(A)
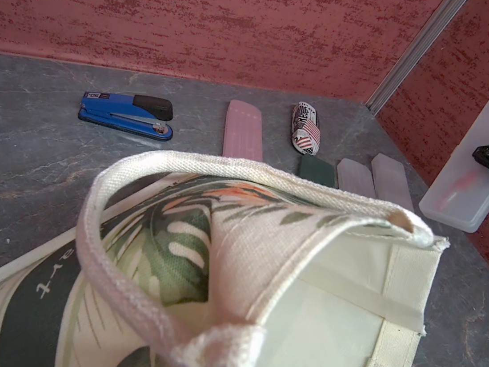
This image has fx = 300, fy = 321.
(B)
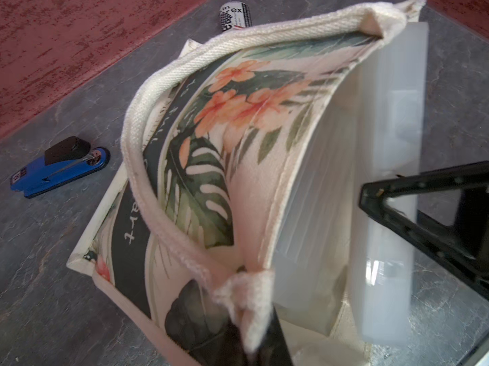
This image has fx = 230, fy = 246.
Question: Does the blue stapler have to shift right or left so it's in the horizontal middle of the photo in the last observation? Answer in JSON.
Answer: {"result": "right"}

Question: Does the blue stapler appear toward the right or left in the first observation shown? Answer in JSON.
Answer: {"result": "left"}

